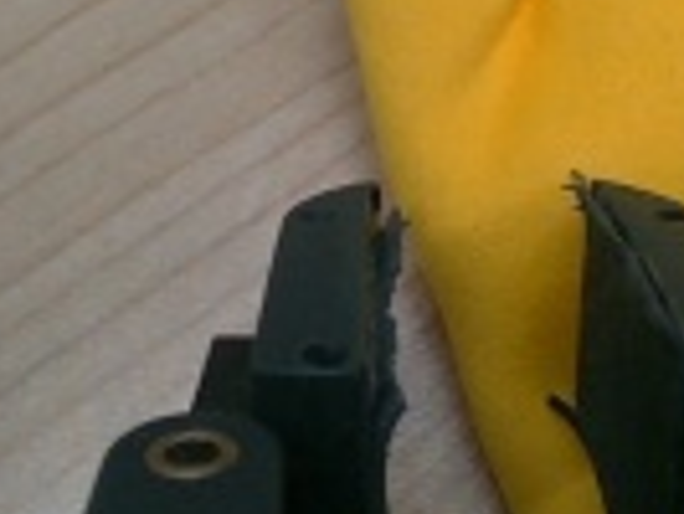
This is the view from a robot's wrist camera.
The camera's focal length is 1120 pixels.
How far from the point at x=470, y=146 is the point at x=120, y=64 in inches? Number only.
2.1
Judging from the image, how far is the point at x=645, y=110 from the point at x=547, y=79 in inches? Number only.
0.4
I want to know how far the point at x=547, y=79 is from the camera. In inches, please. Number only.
4.0
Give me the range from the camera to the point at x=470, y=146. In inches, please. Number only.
4.0
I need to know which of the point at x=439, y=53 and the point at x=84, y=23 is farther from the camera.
point at x=84, y=23
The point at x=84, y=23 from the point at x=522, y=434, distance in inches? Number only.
3.0
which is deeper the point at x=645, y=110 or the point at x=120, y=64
point at x=120, y=64
